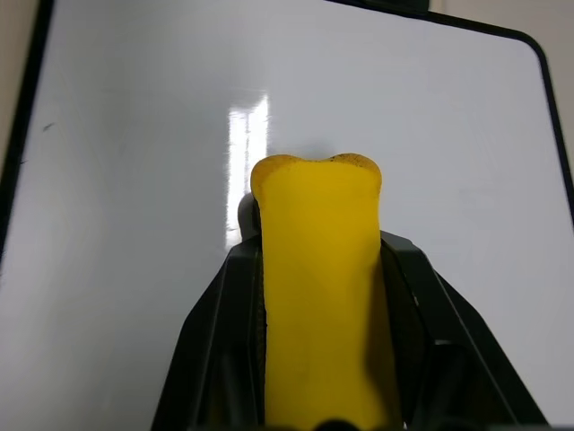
[request] For this photo, is point x=69, y=51 or point x=383, y=322 closer to the camera?
[reply] point x=383, y=322
[request] Between point x=83, y=83 and point x=292, y=59, how far is it? Give it in cm. Leave out the unit.
[reply] 7.0
[request] How far is point x=83, y=83 from me, looking through this camera? Give it in cm. Leave out the unit.
[reply] 10.7
[request] Tell me how far it is between point x=543, y=66 and point x=36, y=363. Give it in cm. Leave out the unit.
[reply] 21.1
[request] For this image, determine the depth of point x=67, y=33. Give it in cm. Leave out the unit.
[reply] 10.9
